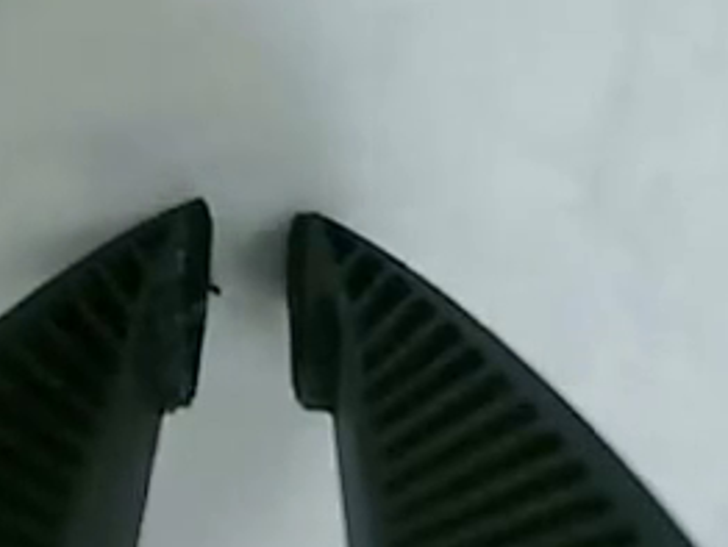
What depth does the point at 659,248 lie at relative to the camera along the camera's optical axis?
15.9 cm

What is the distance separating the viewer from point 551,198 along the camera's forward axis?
15.3 centimetres

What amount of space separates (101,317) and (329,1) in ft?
0.145

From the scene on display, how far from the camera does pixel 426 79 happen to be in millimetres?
144

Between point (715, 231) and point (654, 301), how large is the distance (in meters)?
0.011

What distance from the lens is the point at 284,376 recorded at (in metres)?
0.156

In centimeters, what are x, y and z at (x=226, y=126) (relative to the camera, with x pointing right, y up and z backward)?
(-1.6, 1.7, -14.2)

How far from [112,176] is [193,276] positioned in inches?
0.76

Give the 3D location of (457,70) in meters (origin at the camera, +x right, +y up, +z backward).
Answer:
(0.011, 0.023, -0.144)

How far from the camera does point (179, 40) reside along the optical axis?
0.447 feet

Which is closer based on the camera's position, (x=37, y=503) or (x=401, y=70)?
(x=37, y=503)

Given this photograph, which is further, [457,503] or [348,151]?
[348,151]

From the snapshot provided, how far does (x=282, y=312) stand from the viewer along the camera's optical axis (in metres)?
0.153

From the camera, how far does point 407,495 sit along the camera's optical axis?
0.327 feet

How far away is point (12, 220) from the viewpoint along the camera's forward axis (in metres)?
0.142

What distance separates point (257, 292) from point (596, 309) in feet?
0.140

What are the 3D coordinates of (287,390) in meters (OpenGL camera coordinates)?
(-0.009, -0.014, -0.157)

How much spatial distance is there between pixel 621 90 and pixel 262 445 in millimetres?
61

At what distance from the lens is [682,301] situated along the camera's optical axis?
0.533 feet

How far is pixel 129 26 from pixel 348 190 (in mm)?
32

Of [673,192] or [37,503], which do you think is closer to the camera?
[37,503]
